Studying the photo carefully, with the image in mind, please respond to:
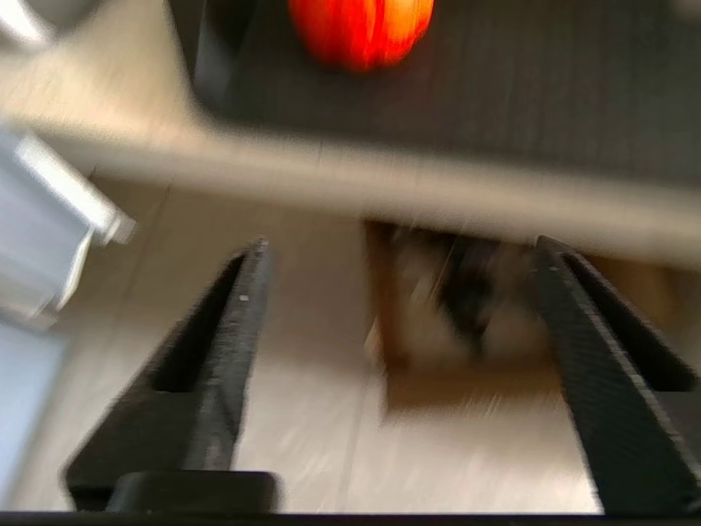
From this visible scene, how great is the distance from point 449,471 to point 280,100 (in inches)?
35.46

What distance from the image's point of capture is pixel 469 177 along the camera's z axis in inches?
10.11

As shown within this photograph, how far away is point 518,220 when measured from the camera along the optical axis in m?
0.260

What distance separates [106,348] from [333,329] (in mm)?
525

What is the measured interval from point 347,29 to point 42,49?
20.1cm

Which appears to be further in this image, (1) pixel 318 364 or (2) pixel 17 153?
(1) pixel 318 364

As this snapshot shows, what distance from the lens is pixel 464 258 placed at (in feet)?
3.682

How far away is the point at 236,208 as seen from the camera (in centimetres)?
122.5

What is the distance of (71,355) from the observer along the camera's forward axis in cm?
109.7

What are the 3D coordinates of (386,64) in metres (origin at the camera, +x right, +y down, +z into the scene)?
(0.022, -0.118, 0.280)

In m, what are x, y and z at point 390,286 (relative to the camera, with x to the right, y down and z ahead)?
(0.094, 0.055, 1.122)

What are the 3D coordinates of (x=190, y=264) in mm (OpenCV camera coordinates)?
(-392, 3, 1170)

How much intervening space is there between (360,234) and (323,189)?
913 mm

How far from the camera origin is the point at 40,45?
301 millimetres

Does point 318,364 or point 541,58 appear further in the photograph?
point 318,364

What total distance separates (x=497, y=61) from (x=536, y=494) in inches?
36.70

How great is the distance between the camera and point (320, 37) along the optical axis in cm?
27.3

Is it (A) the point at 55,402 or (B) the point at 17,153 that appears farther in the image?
(A) the point at 55,402

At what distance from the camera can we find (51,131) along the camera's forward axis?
28.6 cm

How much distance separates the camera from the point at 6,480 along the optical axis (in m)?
1.001

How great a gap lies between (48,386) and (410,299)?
84.6 centimetres
